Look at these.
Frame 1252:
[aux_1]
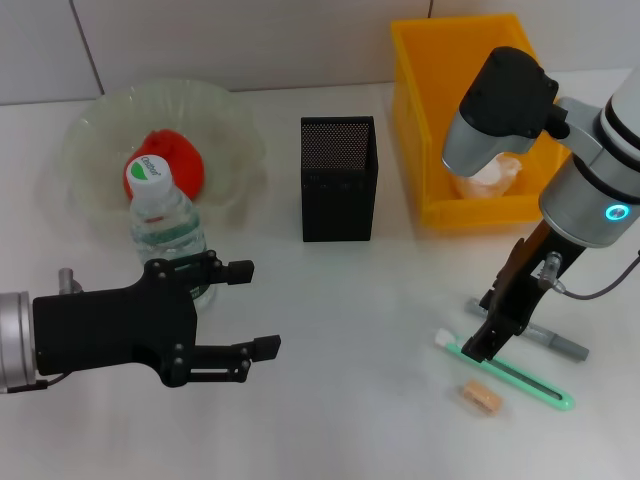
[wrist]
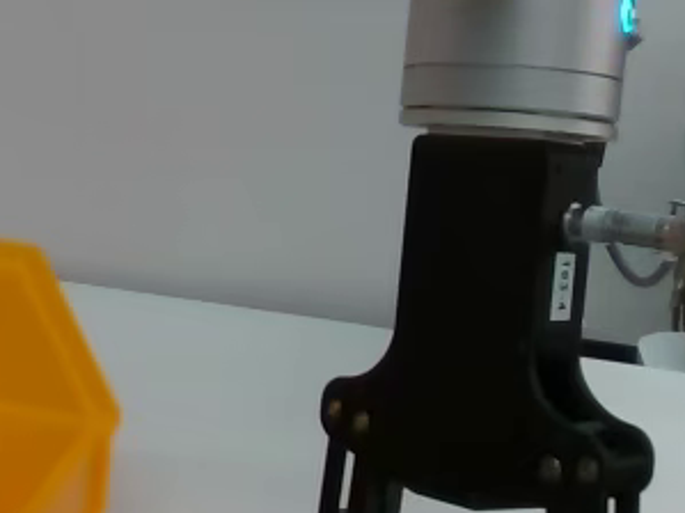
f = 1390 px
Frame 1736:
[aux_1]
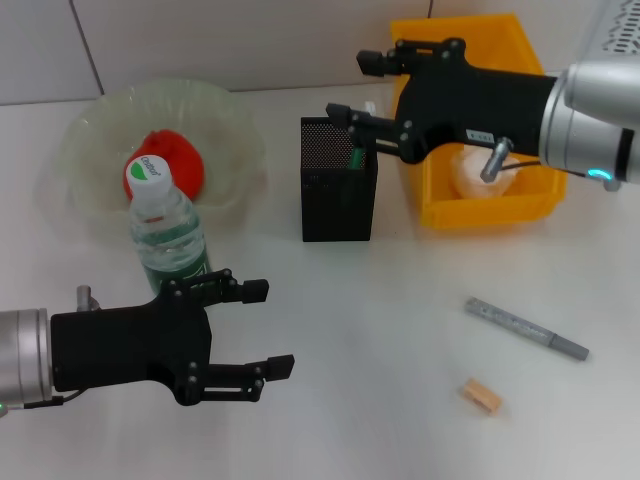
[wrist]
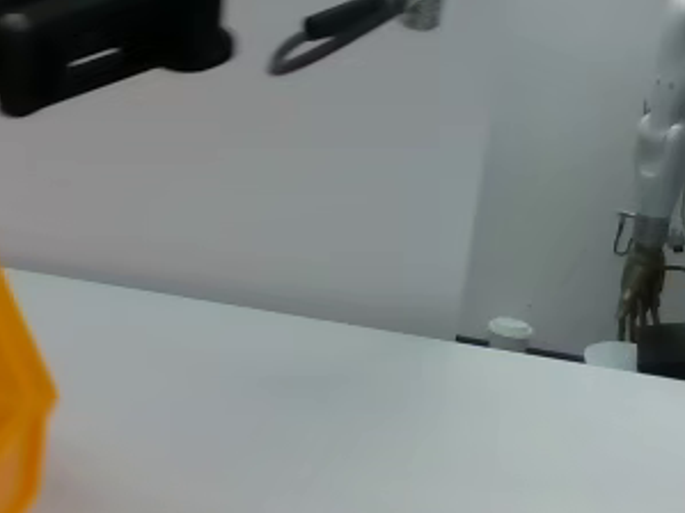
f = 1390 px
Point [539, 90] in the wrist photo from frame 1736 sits 260.5 cm from the camera.
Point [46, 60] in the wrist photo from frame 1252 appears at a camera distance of 81.8 cm.
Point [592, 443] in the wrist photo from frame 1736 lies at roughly 67.9 cm from the camera.
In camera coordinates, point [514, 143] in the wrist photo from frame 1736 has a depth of 263.8 cm.
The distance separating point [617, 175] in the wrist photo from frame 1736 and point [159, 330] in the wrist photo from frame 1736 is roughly 197.1 cm.
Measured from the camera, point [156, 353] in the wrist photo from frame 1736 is 71.7 cm away.
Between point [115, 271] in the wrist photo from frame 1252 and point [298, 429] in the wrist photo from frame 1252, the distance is 23.2 cm.
